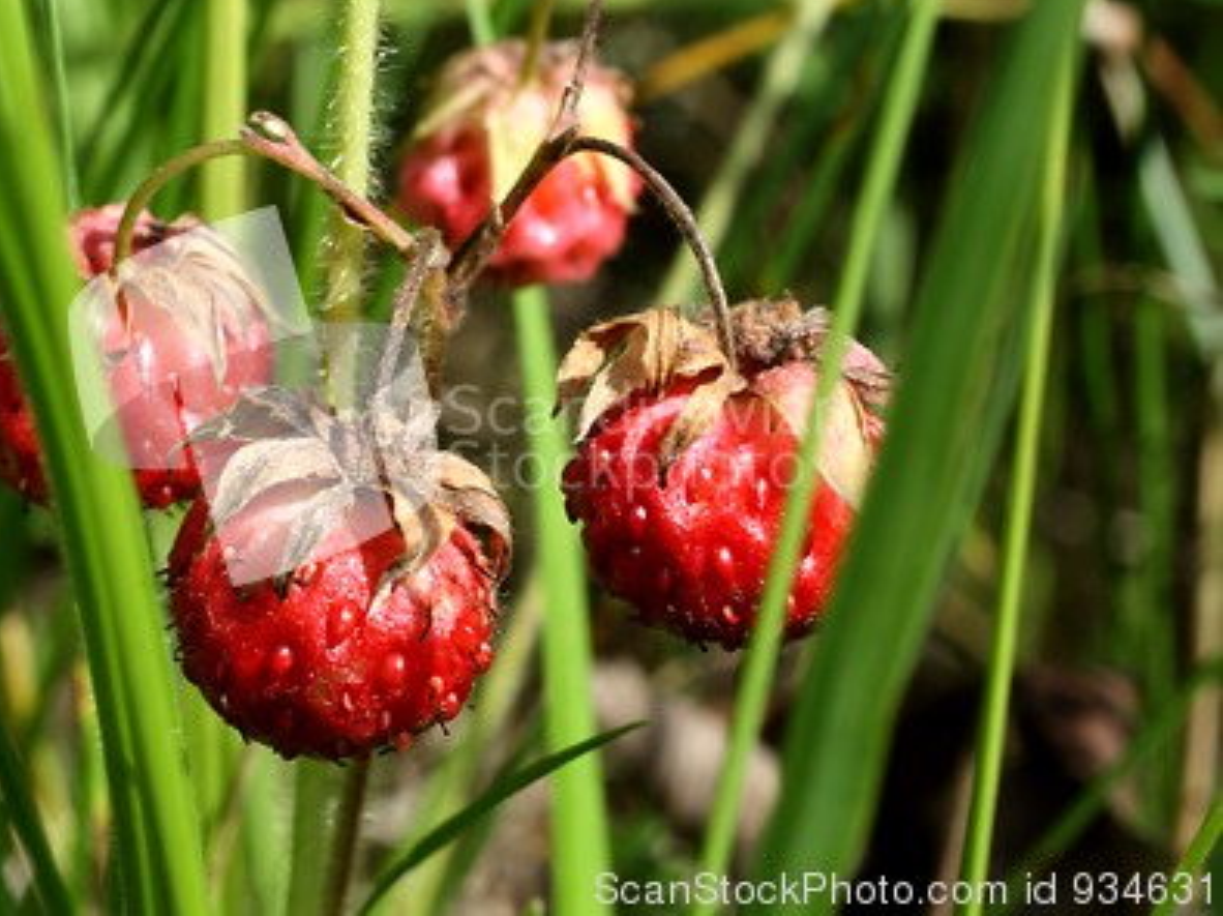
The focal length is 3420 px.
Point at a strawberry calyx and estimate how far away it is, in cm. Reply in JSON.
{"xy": [727, 377], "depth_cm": 13.6}
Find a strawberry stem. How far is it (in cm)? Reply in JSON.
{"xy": [678, 222], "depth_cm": 13.4}
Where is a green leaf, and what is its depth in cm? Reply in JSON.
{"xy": [482, 811], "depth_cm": 12.8}
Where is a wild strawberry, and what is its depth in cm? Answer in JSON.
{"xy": [333, 579], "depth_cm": 12.7}
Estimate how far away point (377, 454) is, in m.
0.13
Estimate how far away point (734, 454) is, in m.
0.14
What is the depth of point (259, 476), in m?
0.13
